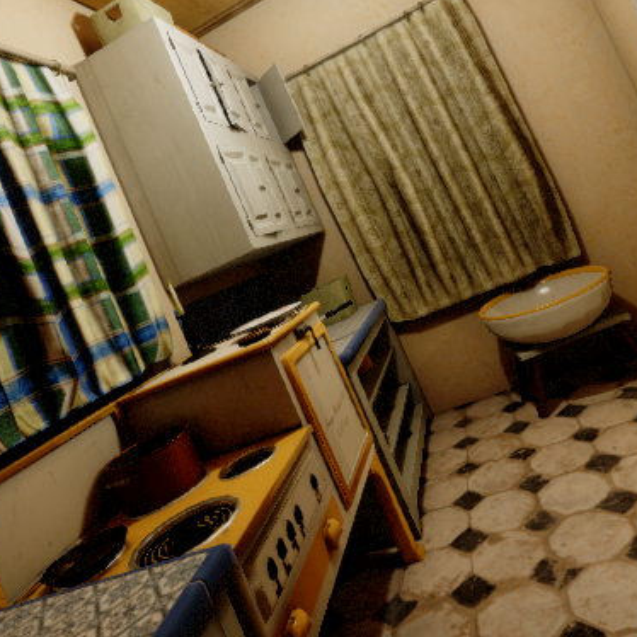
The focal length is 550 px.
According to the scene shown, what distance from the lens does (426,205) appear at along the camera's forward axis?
10.7ft

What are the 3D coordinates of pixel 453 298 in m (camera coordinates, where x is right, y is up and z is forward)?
(0.81, 0.14, 3.34)

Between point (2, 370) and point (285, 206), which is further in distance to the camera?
point (285, 206)

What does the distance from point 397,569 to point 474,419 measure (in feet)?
4.03

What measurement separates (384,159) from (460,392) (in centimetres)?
154

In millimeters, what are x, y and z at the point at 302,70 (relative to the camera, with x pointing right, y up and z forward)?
(-101, 1564, 3219)

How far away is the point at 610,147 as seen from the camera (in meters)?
3.05

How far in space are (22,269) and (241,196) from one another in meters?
1.02

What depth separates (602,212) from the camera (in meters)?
3.15

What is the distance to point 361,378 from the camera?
3054 mm

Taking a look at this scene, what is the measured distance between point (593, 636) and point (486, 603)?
351mm

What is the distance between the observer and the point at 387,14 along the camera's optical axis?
3.15 m

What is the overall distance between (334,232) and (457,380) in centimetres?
121

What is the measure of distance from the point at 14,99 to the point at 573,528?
2473 mm

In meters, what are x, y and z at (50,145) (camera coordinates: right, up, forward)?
(-1.01, 0.66, 1.95)

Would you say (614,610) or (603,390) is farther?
(603,390)

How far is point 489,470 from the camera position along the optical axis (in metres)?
2.69

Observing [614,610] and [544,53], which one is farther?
[544,53]

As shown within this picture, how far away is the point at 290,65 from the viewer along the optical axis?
336cm

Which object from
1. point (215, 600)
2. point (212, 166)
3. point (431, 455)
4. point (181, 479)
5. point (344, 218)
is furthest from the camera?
point (344, 218)

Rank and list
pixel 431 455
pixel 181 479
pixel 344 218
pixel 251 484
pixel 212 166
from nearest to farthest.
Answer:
pixel 251 484, pixel 181 479, pixel 212 166, pixel 431 455, pixel 344 218

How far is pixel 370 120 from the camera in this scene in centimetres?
321

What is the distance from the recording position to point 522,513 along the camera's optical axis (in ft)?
7.50
